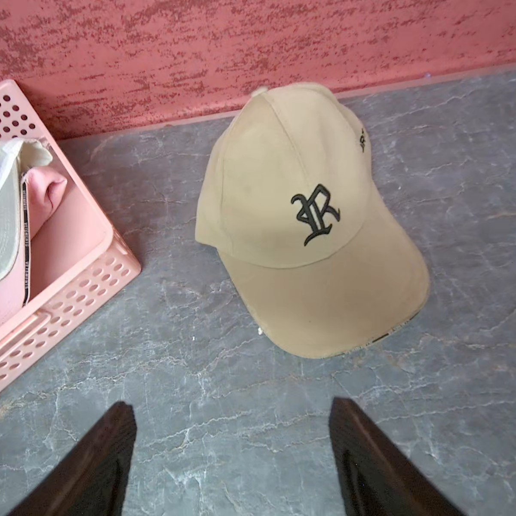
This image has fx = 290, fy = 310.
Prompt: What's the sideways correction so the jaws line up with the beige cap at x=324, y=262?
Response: 3.3 in right

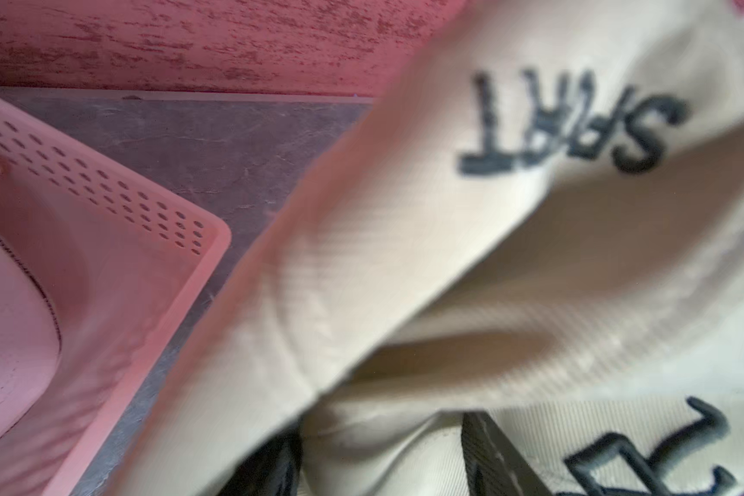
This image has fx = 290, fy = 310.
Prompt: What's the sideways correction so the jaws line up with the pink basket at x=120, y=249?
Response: 9.5 in left

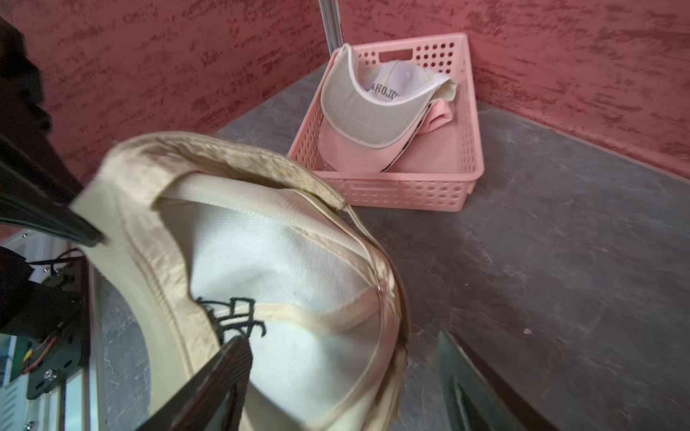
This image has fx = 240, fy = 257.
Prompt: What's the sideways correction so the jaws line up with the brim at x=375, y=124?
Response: 2.2 in right

